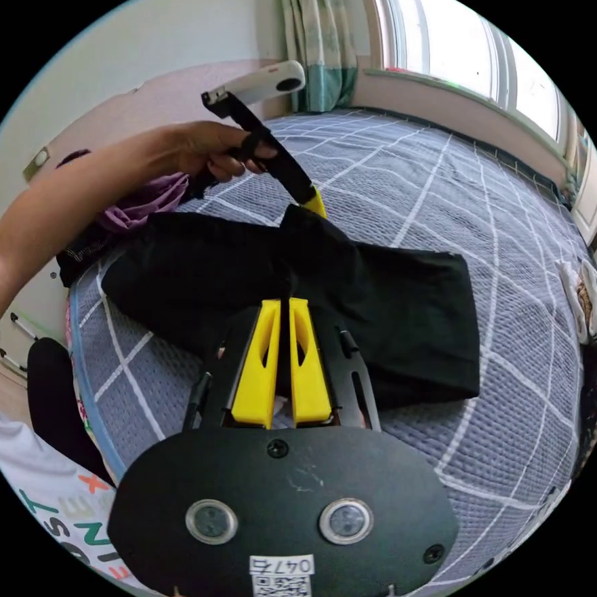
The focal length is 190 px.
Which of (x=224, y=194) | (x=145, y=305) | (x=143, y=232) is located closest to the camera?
(x=145, y=305)

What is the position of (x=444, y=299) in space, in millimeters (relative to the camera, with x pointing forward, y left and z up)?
(204, -187, 0)

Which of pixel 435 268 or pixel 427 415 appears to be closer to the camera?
pixel 427 415

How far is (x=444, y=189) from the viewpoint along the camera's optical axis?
37.3cm

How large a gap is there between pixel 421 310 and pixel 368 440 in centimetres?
19.9

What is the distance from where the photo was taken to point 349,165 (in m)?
0.436

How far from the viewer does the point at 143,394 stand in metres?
0.174

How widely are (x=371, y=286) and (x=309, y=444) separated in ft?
0.664

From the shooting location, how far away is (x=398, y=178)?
0.392 metres

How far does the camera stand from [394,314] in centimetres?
19.9

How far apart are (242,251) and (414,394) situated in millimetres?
272

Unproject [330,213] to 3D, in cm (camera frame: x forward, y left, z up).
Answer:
(32.8, -5.9, 15.5)

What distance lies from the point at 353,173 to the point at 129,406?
62.0cm

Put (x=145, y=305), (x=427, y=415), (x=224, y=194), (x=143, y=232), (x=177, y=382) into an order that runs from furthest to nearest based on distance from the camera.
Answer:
1. (x=224, y=194)
2. (x=143, y=232)
3. (x=145, y=305)
4. (x=177, y=382)
5. (x=427, y=415)

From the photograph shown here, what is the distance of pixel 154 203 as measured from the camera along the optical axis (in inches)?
13.23

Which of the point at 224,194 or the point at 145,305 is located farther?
the point at 224,194

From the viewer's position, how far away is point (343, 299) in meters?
0.212

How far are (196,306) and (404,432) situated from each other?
0.277m

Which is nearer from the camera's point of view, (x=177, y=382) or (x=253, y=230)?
(x=177, y=382)

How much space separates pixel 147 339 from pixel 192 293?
97 mm

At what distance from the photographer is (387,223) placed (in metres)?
0.303

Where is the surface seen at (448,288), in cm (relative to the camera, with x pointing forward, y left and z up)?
(20.9, -19.8, 1.5)

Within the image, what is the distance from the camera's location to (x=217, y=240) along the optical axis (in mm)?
273
